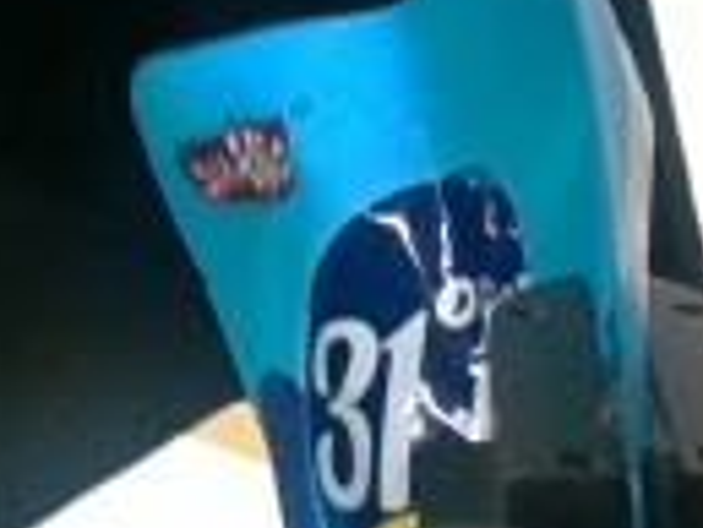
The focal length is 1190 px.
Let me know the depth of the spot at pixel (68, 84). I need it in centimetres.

143.5 cm

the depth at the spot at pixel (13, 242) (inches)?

55.8 in

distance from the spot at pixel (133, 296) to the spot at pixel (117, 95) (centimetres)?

24.8 cm

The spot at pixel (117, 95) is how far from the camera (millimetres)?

1478 mm

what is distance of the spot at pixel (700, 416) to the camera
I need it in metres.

0.083 m

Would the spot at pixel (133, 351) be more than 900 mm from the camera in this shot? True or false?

True

